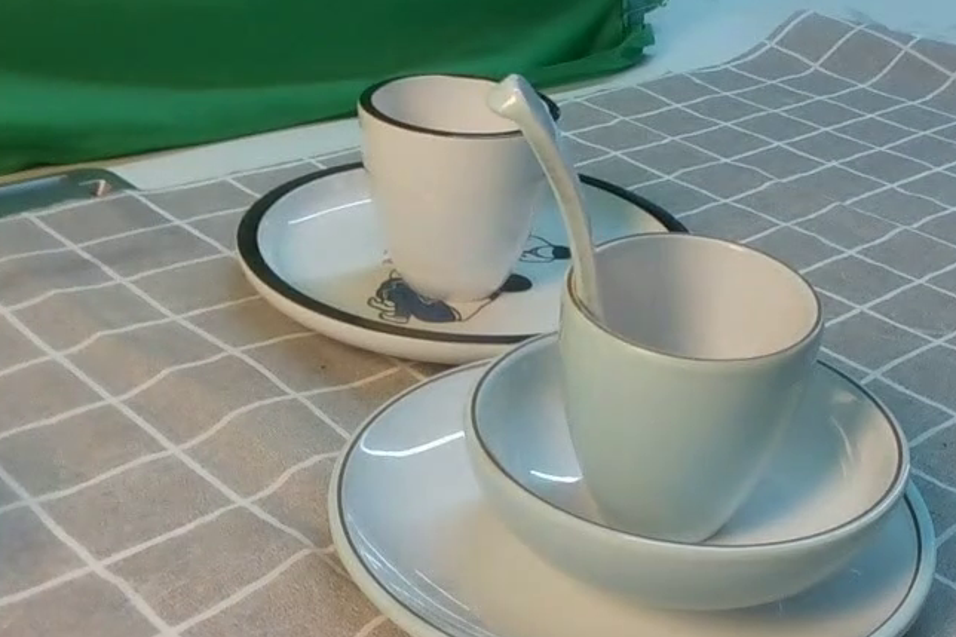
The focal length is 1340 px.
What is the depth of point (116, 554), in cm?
39.0
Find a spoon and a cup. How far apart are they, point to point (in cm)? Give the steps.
Spoon: at (514, 97), depth ≈ 35.8 cm
Cup: at (686, 371), depth ≈ 34.7 cm
Gap in the image plane ≈ 8.6 cm
Depth gap = 35.8 - 34.7 = 1.1 cm
Straight-line distance = sqrt(gap in the image plane^2 + depth gap^2) = sqrt(8.6^2 + 1.1^2) = 8.7 cm
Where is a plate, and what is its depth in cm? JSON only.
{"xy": [309, 242], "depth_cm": 56.1}
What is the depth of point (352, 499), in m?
0.392
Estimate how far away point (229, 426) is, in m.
0.450
